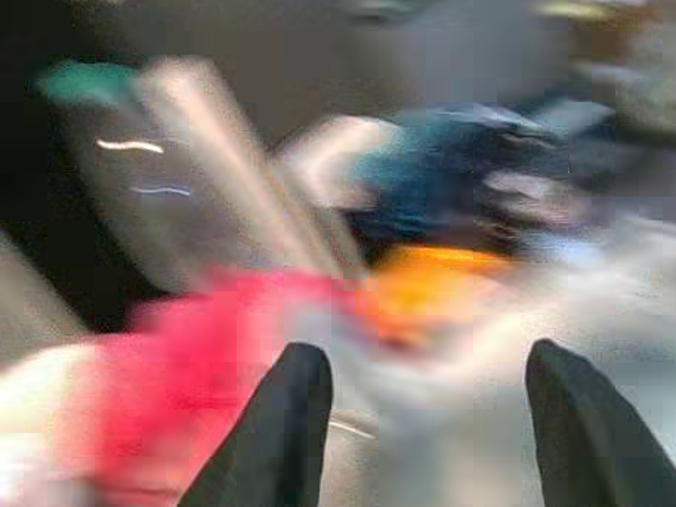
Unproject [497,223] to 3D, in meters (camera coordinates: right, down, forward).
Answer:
(0.135, -0.025, 0.501)

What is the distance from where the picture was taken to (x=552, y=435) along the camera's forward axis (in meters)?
0.09

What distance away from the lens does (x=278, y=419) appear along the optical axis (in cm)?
7.6

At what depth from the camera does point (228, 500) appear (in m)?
0.06

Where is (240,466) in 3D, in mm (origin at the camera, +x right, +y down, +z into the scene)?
(-11, 24, 67)

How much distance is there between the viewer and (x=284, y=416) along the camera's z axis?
0.08 metres

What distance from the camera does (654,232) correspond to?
1.357ft

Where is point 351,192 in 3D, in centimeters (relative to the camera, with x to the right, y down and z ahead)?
(2.4, -11.0, 110.5)

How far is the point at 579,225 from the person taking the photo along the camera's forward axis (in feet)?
1.56

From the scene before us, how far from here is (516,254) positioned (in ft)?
1.56

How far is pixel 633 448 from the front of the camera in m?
0.07

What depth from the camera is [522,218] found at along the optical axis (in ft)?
1.62
